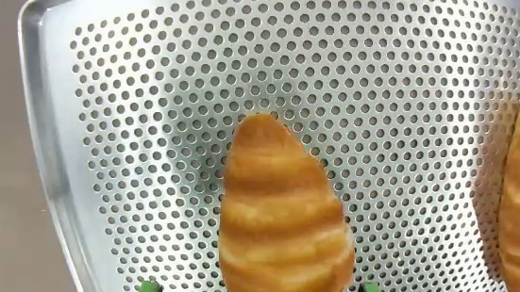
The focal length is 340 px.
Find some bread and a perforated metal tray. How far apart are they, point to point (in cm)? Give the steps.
Bread: pixel (287, 252), depth ≈ 14.7 cm
Perforated metal tray: pixel (400, 67), depth ≈ 16.4 cm
Gap across the image ≈ 11.4 cm
Depth gap = 16.4 − 14.7 = 1.7 cm
Total distance = √(gap across the image² + depth gap²) = √(11.4² + 1.7²) = 11.5 cm
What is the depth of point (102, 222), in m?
0.19
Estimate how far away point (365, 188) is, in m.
0.18
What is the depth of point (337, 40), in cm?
16.0
